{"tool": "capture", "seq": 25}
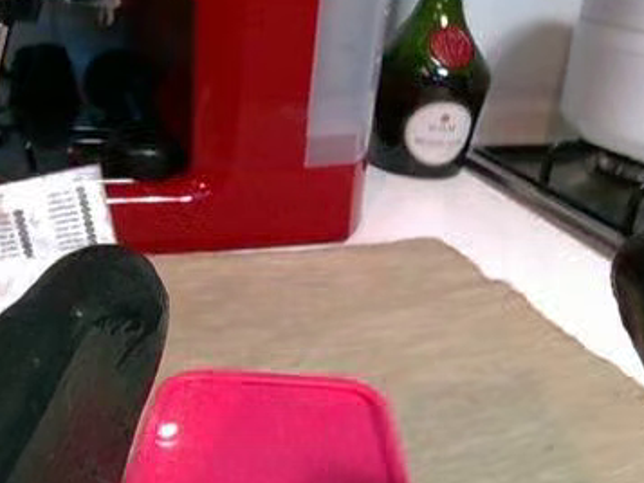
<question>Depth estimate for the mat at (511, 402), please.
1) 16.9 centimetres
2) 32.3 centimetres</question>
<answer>2</answer>
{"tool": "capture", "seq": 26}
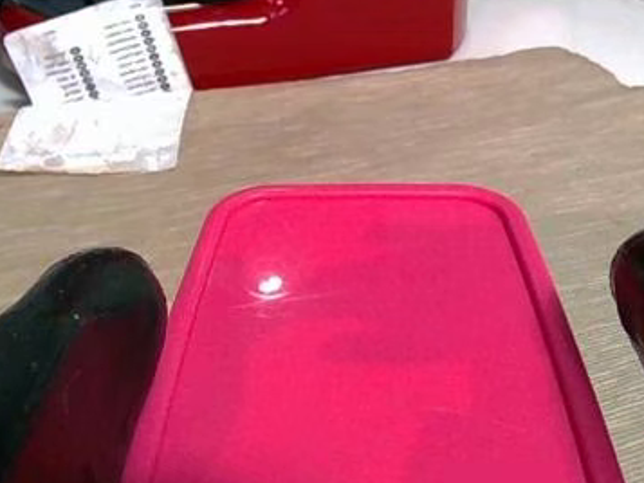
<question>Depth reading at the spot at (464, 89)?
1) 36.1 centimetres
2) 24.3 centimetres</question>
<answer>1</answer>
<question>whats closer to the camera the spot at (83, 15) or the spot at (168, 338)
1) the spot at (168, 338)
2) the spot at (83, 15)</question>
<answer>1</answer>
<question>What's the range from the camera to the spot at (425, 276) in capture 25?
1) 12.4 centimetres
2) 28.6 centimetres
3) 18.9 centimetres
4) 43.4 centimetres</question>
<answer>4</answer>
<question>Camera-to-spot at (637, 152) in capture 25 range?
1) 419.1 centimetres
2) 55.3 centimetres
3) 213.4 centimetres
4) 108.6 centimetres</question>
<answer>2</answer>
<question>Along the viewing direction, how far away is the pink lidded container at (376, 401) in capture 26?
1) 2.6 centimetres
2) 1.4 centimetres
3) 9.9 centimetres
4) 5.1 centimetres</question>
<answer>3</answer>
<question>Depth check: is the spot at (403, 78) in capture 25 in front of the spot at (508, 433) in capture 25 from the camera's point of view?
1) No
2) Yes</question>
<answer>1</answer>
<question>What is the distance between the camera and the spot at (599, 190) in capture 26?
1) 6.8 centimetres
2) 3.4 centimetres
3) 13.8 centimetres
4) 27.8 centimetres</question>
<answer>4</answer>
